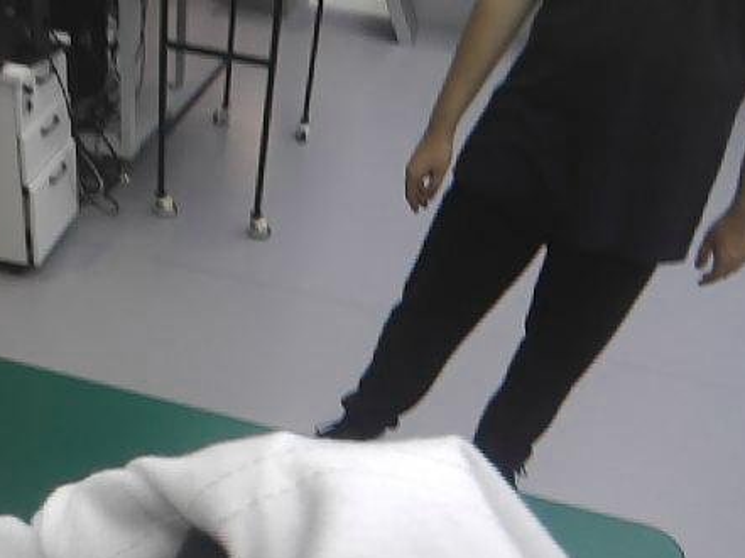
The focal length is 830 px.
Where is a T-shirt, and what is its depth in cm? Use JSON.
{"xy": [602, 134], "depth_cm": 117.9}
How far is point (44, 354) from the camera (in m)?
2.189
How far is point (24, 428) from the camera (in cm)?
84.2
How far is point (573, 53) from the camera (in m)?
1.125
